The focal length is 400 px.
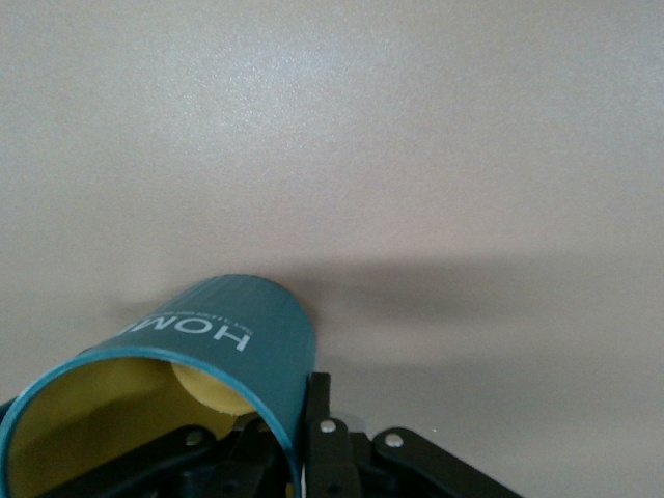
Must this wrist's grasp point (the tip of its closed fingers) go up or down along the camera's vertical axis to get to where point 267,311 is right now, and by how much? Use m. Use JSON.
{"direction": "up", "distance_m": 0.035}

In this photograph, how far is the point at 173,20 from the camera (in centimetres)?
18.0

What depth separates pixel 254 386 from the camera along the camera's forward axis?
11.2 cm

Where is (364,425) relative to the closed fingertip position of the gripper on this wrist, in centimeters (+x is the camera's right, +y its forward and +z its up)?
(2.6, 4.2, -3.0)

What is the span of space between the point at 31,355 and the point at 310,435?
0.172m

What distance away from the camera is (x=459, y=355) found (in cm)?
20.0

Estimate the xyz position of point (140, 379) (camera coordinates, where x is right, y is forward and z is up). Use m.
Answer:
(-0.086, 0.176, -0.057)

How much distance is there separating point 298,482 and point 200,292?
8.4 centimetres

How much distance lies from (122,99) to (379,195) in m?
0.127

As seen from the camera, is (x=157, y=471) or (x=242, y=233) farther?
(x=242, y=233)

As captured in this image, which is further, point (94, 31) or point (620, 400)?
point (620, 400)

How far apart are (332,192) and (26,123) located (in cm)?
14.7

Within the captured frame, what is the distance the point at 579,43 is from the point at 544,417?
0.181 metres

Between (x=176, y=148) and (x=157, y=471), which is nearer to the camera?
(x=157, y=471)

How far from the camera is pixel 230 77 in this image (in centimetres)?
18.3

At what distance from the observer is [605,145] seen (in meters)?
0.185

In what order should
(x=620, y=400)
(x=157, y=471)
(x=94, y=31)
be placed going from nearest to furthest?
(x=157, y=471) → (x=94, y=31) → (x=620, y=400)

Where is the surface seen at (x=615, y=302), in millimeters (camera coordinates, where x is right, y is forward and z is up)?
(138, 195, -25)

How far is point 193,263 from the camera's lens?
0.640ft

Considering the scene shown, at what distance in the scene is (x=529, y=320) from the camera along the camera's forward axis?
19.7 centimetres

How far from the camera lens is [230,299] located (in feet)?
0.512

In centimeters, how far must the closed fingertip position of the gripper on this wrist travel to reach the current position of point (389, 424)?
6.5

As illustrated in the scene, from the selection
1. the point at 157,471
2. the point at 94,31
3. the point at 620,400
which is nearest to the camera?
the point at 157,471

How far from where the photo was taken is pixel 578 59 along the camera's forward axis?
0.591ft

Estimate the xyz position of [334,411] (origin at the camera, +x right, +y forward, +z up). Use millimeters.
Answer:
(0, 205, -82)

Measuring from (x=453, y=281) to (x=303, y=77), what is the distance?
11.9 centimetres

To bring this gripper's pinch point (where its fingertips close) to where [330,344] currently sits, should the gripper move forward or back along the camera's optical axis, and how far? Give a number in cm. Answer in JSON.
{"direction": "forward", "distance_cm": 3.6}
